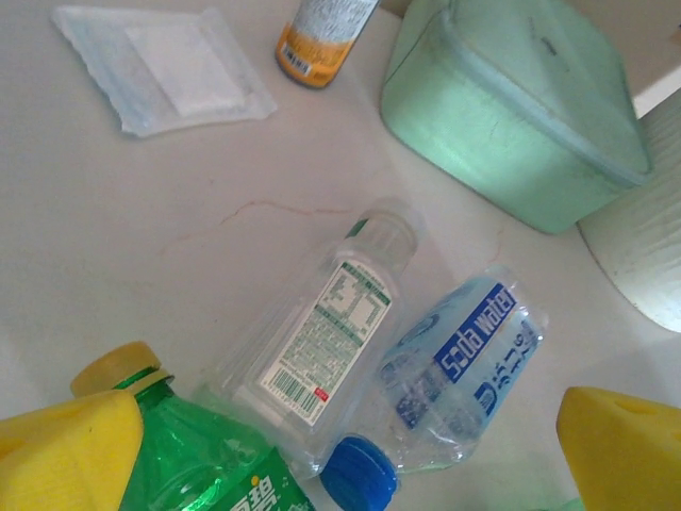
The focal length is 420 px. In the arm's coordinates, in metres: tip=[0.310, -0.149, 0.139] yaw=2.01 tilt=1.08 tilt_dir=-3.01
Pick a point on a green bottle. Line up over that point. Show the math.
Green bottle: at (202, 460)
Going straight down, the gripper lands at: (251, 447)
Offset right in the picture: about -0.016 m
Offset up in the picture: about -0.005 m
Picture right, in the arm's axes = (cos(yaw), sin(yaw)) = (cos(2.01), sin(2.01)) = (-0.425, 0.905)
Picture up, in the arm's axes = (-sin(yaw), cos(yaw)) = (-0.905, -0.425)
Move = offset right * picture right + offset up * picture up = -0.016 * (-0.425, 0.905) + (-0.005) * (-0.905, -0.425) = (0.011, -0.012) m
Goal = tip + move = (0.310, -0.149) + (0.011, -0.012) = (0.321, -0.161) m
Length of the move = sqrt(0.011^2 + (-0.012)^2) = 0.016 m
Lined up before the move (within 0.02 m)? 0.016 < 0.02, so yes
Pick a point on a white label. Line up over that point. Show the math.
White label: at (330, 338)
Going straight down, the gripper lands at: (251, 447)
Offset right in the picture: about 0.027 m
Offset up in the picture: about 0.043 m
Picture right, in the arm's axes = (cos(yaw), sin(yaw)) = (cos(2.01), sin(2.01)) = (-0.425, 0.905)
Picture up, in the arm's axes = (-sin(yaw), cos(yaw)) = (-0.905, -0.425)
Move = offset right * picture right + offset up * picture up = 0.027 * (-0.425, 0.905) + 0.043 * (-0.905, -0.425) = (-0.050, 0.006) m
Goal = tip + move = (0.310, -0.149) + (-0.050, 0.006) = (0.260, -0.143) m
Length of the move = sqrt((-0.050)^2 + 0.006^2) = 0.050 m
Lined up before the move (within 0.02 m)? 0.050 >= 0.02, so no
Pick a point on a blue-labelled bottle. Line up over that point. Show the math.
Blue-labelled bottle: at (445, 378)
Going straight down, the gripper lands at: (251, 447)
Offset right in the picture: about 0.089 m
Offset up in the picture: about 0.033 m
Picture right, in the arm's axes = (cos(yaw), sin(yaw)) = (cos(2.01), sin(2.01)) = (-0.425, 0.905)
Picture up, in the arm's axes = (-sin(yaw), cos(yaw)) = (-0.905, -0.425)
Move = offset right * picture right + offset up * picture up = 0.089 * (-0.425, 0.905) + 0.033 * (-0.905, -0.425) = (-0.068, 0.067) m
Goal = tip + move = (0.310, -0.149) + (-0.068, 0.067) = (0.242, -0.082) m
Length of the move = sqrt((-0.068)^2 + 0.067^2) = 0.095 m
Lined up before the move (within 0.02 m)? 0.095 >= 0.02, so no
